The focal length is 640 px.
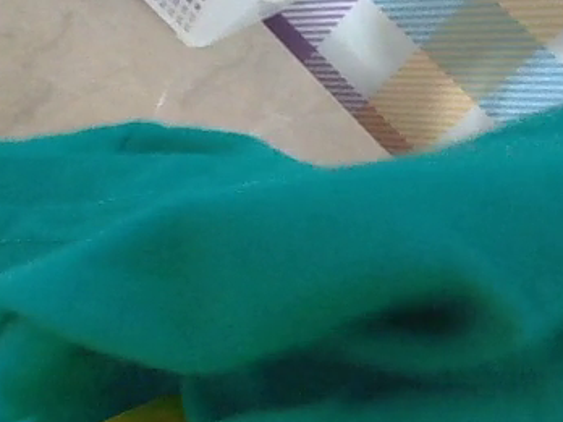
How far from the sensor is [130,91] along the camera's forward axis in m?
0.51

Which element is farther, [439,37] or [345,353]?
[439,37]

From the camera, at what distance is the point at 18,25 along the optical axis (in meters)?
0.48

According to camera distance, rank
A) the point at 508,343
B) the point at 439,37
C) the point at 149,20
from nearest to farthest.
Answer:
1. the point at 508,343
2. the point at 149,20
3. the point at 439,37

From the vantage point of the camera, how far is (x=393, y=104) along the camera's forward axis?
76.1 centimetres

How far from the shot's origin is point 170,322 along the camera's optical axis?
64 mm

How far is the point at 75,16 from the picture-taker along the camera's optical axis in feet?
1.72

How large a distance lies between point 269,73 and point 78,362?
0.60 meters

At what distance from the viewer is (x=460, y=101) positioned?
0.72m

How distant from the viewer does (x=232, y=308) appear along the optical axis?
0.06m

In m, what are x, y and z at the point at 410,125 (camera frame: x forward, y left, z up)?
(0.762, -0.148, 0.100)

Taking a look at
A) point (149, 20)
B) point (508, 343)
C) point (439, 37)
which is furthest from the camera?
point (439, 37)

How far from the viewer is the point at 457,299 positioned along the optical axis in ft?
0.19

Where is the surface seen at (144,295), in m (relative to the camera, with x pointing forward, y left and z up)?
(0.065, 0.014, -0.009)

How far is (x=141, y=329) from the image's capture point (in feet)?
0.21

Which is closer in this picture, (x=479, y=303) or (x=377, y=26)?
(x=479, y=303)

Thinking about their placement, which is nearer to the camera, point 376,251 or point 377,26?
point 376,251

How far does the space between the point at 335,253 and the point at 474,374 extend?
0.054 feet

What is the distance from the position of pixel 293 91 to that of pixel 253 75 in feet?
0.16

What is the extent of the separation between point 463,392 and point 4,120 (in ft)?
1.38

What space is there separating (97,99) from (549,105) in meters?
0.46

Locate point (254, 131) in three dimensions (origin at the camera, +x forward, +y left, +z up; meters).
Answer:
(0.580, 0.025, 0.072)
